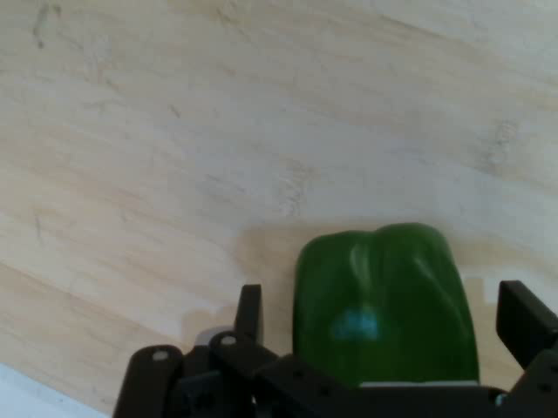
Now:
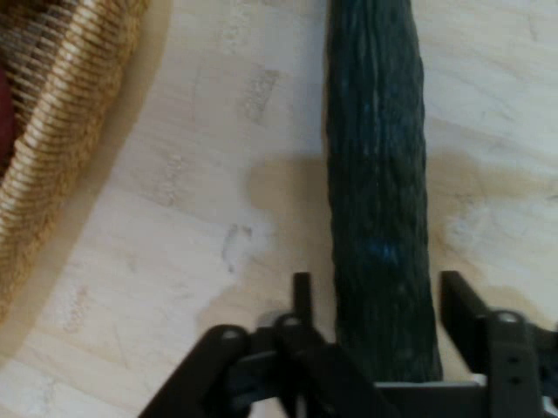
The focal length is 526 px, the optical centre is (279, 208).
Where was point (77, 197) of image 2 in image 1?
out of view
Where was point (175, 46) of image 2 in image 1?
out of view
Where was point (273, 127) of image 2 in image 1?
out of view
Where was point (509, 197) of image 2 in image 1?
out of view
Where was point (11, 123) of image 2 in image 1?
out of view
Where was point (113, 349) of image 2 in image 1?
out of view
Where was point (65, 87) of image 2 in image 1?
out of view
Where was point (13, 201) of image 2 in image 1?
out of view
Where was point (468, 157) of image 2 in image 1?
out of view
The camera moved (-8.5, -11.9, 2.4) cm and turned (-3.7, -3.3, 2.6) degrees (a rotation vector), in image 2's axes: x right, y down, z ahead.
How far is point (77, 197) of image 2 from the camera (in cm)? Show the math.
Match in image 1: out of view, so can't triangulate
Depth ≈ 24.9 cm
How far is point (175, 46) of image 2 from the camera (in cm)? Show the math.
Match in image 1: out of view, so can't triangulate
Depth ≈ 23.7 cm
